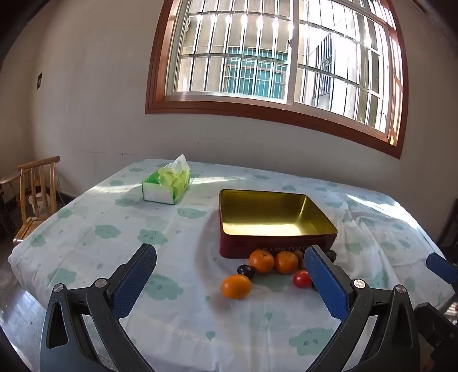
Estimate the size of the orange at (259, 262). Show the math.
True size ~ 3.5 cm
Edges: (254, 269), (269, 252)
Size in the image = sqrt((269 - 254)**2 + (269 - 252)**2) = 23 px
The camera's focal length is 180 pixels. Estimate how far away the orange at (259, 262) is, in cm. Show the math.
Distance from the camera = focal length * true size / size in the image = 180 * 3.5 / 23 = 27.4 cm
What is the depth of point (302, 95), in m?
0.874
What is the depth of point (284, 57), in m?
0.780
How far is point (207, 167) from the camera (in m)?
0.716
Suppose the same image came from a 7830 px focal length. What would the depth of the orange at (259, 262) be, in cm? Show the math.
Distance from the camera = focal length * true size / size in the image = 7830 * 3.5 / 23 = 1191.5 cm
